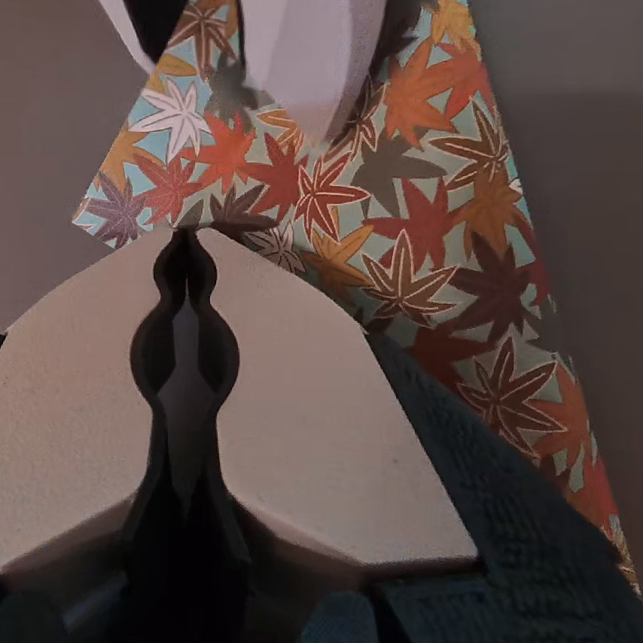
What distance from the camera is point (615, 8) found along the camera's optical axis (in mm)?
173

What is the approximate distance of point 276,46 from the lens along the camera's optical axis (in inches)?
3.82

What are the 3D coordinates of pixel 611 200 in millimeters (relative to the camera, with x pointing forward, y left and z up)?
(162, -66, 30)

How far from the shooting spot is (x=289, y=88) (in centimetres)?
10.6

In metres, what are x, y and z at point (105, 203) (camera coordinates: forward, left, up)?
(0.136, 0.052, 0.029)

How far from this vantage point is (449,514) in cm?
7.5

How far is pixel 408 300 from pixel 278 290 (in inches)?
1.17

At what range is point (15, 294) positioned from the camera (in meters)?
0.13

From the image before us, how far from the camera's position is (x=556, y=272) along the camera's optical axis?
0.16 m

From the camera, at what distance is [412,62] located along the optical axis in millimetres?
125

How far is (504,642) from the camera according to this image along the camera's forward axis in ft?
0.21

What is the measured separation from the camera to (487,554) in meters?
0.07

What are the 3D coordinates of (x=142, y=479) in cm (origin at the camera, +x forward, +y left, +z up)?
(7.1, 2.2, -1.9)
